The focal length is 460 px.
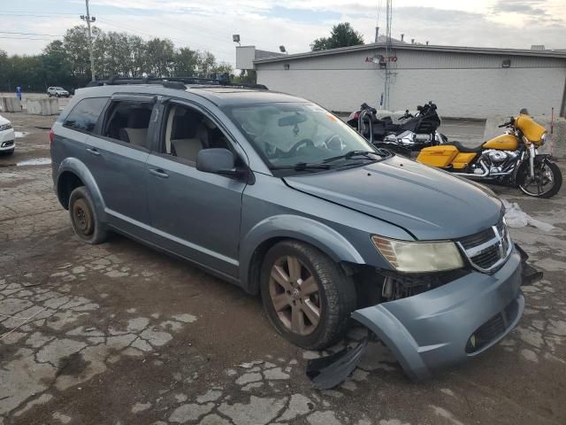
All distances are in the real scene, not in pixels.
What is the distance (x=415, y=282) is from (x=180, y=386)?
150 cm

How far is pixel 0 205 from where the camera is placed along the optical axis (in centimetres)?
654

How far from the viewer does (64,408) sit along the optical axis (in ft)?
8.30

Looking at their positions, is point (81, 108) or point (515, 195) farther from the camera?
point (515, 195)

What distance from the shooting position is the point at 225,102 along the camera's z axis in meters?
3.66

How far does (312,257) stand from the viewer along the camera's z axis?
2.85 metres

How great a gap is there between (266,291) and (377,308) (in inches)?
36.9

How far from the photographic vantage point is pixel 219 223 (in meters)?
3.41

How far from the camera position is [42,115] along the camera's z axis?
22.7 meters

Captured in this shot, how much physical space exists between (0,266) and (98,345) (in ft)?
6.70

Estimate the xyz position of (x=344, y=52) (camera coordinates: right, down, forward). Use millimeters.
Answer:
(4279, -11112, 32031)

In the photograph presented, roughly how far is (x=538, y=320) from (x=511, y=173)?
445cm

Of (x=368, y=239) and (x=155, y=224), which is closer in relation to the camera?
(x=368, y=239)

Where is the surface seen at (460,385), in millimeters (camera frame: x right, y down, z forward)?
(1061, 1035, 2754)

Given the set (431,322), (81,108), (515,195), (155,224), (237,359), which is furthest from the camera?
(515,195)

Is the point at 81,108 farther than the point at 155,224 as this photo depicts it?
Yes

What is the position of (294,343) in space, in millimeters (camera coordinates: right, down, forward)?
(75, 894, 3133)

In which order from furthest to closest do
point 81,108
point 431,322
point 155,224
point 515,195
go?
point 515,195
point 81,108
point 155,224
point 431,322

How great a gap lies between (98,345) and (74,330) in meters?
0.31

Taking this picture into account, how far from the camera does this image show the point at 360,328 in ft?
10.7

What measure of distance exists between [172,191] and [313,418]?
2084 millimetres

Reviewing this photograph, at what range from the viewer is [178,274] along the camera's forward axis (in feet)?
14.1

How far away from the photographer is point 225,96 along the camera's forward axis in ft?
12.5
